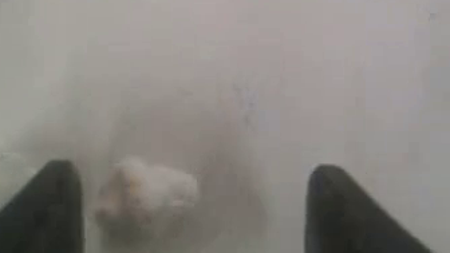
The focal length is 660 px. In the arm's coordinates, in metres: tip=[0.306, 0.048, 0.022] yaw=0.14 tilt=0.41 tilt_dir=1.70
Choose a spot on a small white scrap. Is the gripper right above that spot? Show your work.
Small white scrap: at (145, 200)
Spot straight below the gripper: (187, 193)
Gap right in the image ~ -0.009 m
Gap up in the image ~ -0.001 m
Image right, in the arm's axes = (cos(yaw), sin(yaw)) = (cos(0.14), sin(0.14)) = (0.990, 0.140)
Image up, in the arm's axes = (-sin(yaw), cos(yaw)) = (-0.140, 0.990)
Move = gap right * image right + gap up * image up = -0.009 * (0.990, 0.140) + (-0.001) * (-0.140, 0.990) = (-0.009, -0.002) m
Goal = tip + move = (0.306, 0.048) + (-0.009, -0.002) = (0.297, 0.046) m
Length of the move = sqrt((-0.009)**2 + (-0.002)**2) = 0.009 m
Lined up (within 0.02 m)? 0.009 < 0.02, so yes
